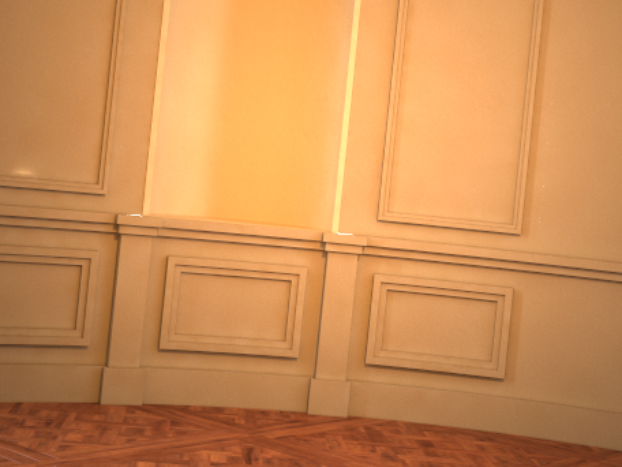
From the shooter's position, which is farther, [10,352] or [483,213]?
[483,213]

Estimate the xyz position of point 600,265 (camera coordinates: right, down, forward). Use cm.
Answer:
(139, 15, 578)

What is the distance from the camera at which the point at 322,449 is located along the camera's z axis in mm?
5190

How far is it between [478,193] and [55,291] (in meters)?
2.08

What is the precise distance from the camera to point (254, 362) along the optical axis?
19.5 feet

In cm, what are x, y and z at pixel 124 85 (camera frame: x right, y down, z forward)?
(-87, -70, 567)

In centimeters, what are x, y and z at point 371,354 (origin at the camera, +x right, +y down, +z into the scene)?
(30, 59, 598)

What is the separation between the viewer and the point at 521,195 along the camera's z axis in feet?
19.3

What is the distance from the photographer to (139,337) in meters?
5.75

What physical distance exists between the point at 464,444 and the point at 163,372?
1459 millimetres

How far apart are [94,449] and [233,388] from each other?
3.97 feet

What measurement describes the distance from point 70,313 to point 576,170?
8.23 feet

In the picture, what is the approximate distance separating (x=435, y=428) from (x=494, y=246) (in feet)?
3.04

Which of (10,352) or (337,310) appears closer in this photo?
(10,352)

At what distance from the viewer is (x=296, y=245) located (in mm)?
5929

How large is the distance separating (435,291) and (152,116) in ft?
5.32

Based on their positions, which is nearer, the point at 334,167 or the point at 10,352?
the point at 10,352

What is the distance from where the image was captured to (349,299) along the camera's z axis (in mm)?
5941

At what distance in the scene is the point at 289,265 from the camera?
5.95 m

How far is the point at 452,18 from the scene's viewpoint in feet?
19.4

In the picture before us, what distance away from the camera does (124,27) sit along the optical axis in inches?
222
